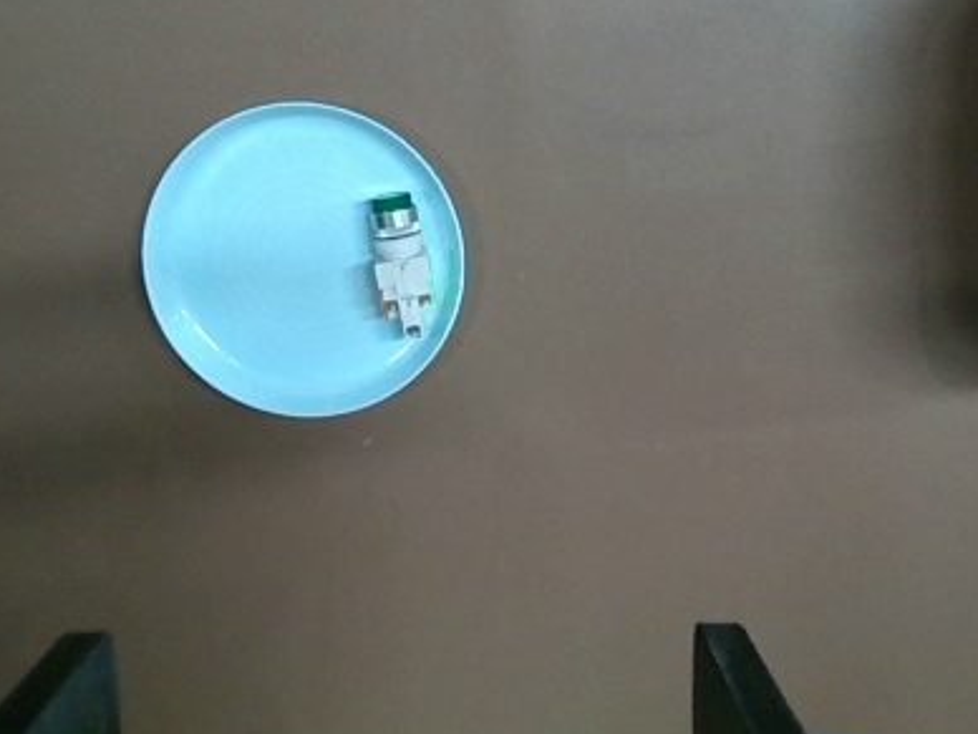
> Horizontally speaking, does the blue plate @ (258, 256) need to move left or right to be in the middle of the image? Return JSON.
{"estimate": "right"}
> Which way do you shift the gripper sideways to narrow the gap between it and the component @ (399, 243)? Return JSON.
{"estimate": "left"}
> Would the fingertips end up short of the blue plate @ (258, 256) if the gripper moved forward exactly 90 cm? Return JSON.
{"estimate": false}
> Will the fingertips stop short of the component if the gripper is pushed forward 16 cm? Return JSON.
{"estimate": true}
